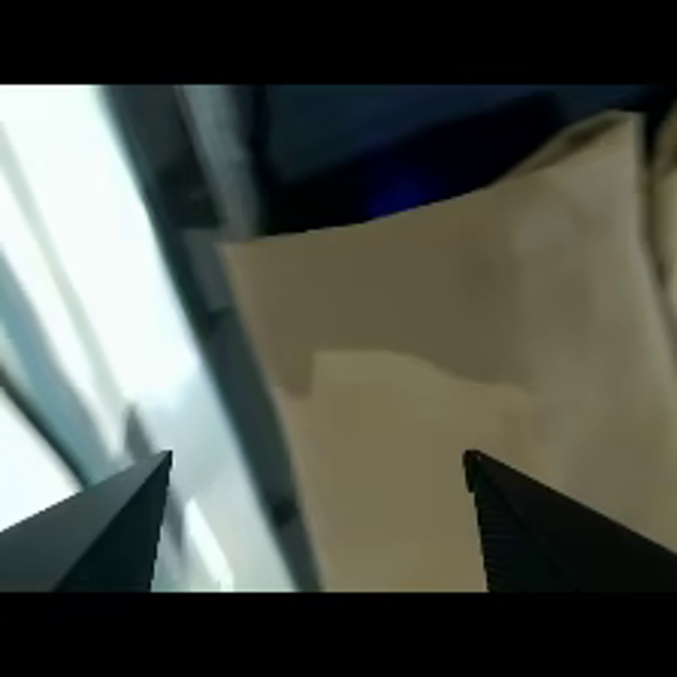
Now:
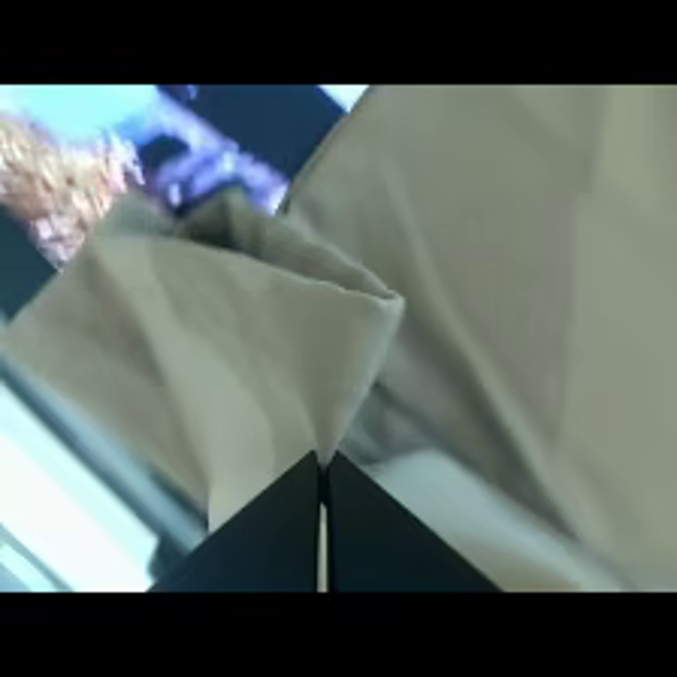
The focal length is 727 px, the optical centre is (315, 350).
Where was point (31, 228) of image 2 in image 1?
out of view
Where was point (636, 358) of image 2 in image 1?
out of view
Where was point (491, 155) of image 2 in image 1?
out of view
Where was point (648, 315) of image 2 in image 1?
out of view
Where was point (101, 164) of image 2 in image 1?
out of view
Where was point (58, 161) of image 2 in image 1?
out of view
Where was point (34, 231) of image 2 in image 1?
out of view
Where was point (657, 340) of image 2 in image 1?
out of view
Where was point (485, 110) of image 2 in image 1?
out of view
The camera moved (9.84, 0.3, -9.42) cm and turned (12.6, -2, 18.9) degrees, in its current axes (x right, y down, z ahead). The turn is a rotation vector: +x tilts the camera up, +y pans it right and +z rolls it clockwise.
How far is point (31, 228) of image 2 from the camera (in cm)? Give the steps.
Same point in image 1: out of view, so can't triangulate
Estimated depth ≈ 30.4 cm
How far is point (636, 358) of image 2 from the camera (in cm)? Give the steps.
Same point in image 1: out of view, so can't triangulate
Estimated depth ≈ 35.2 cm
